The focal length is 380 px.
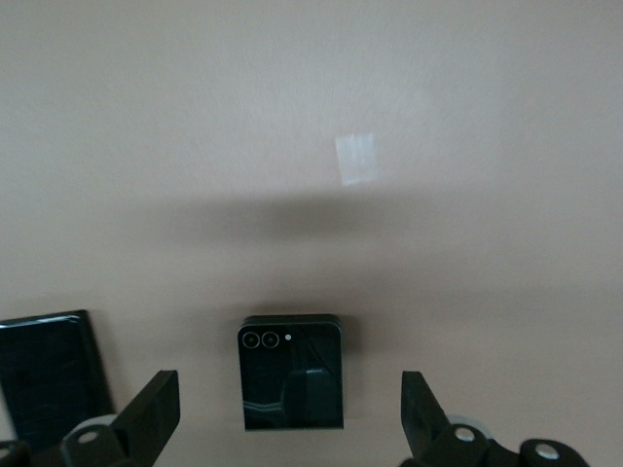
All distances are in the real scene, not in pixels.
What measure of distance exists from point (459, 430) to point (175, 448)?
262 mm

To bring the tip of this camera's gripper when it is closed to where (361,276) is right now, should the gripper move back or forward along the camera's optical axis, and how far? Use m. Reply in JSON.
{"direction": "forward", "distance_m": 0.098}

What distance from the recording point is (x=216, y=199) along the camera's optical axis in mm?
253

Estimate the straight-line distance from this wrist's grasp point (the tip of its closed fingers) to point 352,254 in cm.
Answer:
11.4

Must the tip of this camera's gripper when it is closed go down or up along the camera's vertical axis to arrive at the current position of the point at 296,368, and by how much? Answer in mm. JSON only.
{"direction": "down", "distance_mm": 27}

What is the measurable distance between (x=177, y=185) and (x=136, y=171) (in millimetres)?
28

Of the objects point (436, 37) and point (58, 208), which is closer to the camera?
point (436, 37)

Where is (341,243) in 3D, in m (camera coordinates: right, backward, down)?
(0.018, -0.258, 0.004)

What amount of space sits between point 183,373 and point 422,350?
177mm

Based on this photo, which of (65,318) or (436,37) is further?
(65,318)

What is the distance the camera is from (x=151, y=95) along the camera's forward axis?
0.241 meters

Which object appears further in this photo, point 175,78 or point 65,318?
point 65,318

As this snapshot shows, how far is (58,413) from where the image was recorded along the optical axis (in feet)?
0.912

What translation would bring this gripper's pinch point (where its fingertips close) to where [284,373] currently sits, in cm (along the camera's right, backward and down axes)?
(-1.0, -9.4, 3.0)

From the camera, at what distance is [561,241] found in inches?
10.05

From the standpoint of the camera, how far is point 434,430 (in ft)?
0.369

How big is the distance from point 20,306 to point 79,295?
4.5 centimetres

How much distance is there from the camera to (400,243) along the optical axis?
0.844ft

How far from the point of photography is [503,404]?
0.916 feet

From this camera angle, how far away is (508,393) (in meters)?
0.278

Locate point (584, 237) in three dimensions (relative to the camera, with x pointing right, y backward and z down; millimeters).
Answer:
(184, -254, 0)

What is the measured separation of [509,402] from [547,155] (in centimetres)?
18.0

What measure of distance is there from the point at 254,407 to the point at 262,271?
9.5cm

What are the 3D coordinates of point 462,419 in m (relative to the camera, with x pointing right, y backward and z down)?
(0.110, -0.277, 0.135)

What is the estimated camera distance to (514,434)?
284 mm
